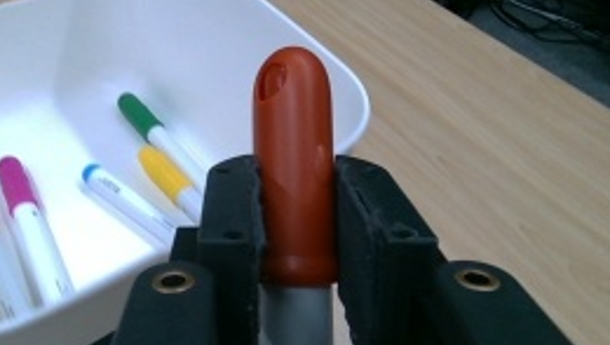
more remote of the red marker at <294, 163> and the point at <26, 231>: the point at <26, 231>
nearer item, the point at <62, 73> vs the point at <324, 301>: the point at <324, 301>
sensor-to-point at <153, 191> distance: 33.2 cm
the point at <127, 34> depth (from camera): 35.4 cm
